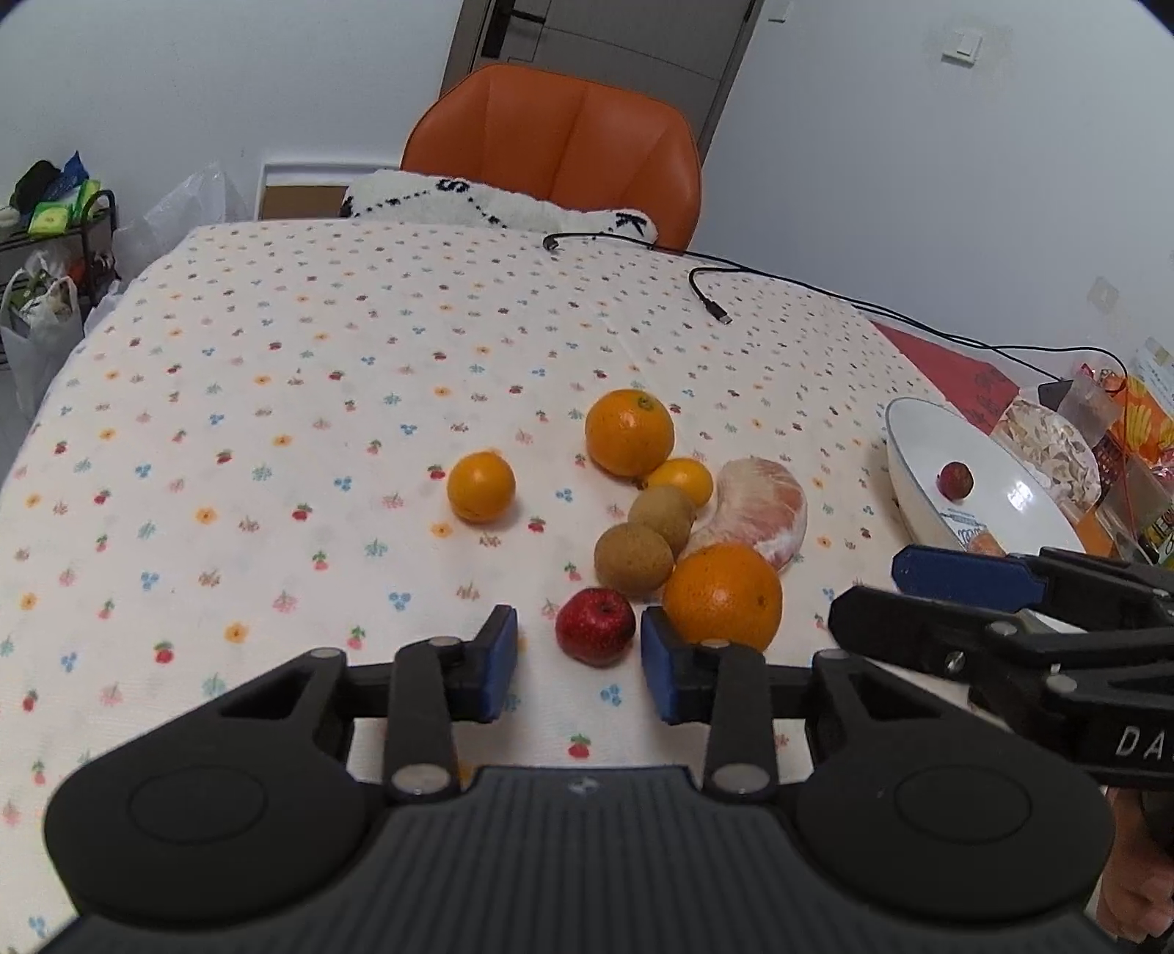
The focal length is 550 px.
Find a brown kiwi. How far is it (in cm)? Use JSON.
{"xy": [666, 511], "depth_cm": 20.0}
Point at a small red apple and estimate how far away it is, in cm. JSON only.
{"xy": [596, 621], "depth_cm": 16.1}
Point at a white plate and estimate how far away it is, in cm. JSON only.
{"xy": [927, 435], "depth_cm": 33.2}
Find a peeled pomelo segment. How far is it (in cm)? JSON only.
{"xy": [760, 511], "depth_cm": 22.2}
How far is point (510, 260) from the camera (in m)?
0.39
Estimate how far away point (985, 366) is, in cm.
72.2
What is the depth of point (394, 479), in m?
0.20
